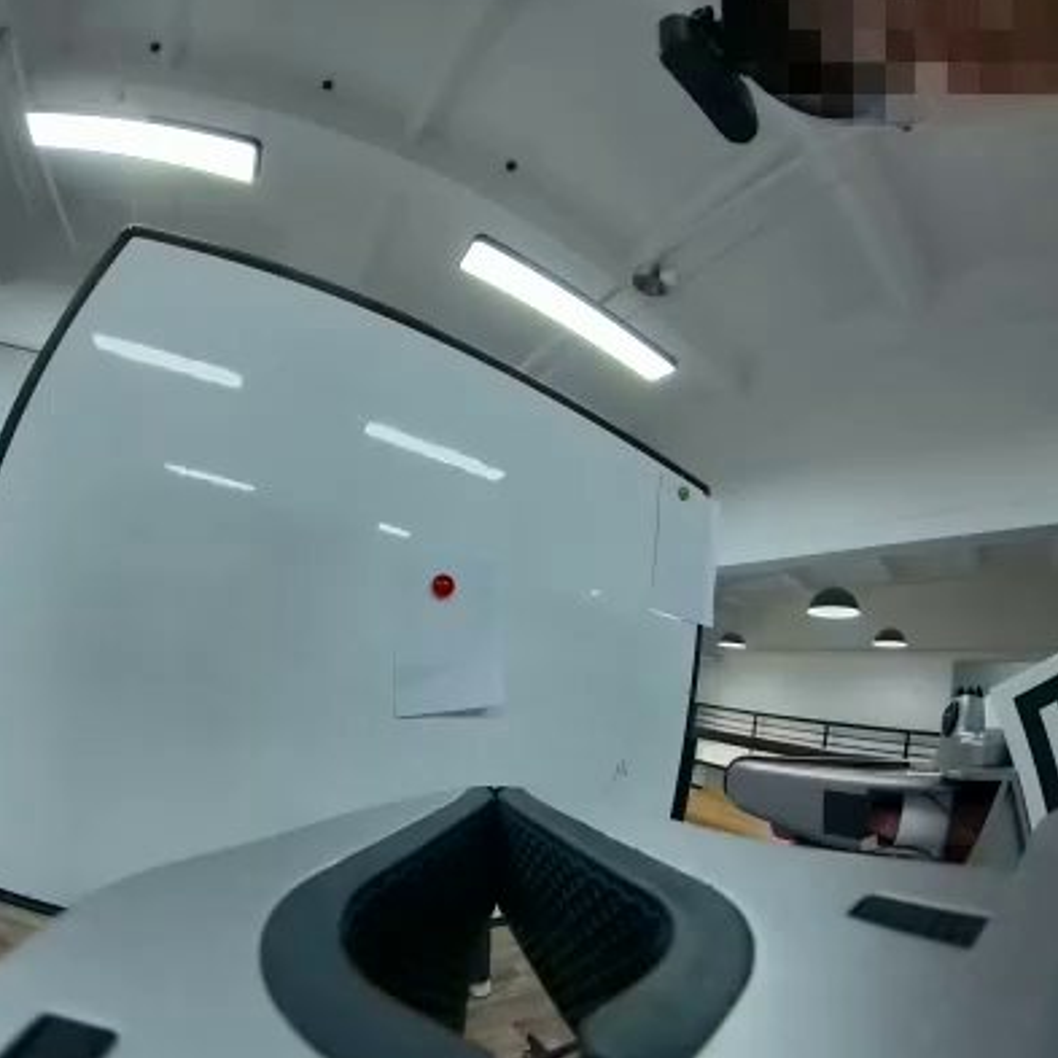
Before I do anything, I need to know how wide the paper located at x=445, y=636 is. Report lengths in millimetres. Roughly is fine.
Approximately 144 mm.
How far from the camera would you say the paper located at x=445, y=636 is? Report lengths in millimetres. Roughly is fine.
It's 526 mm away.
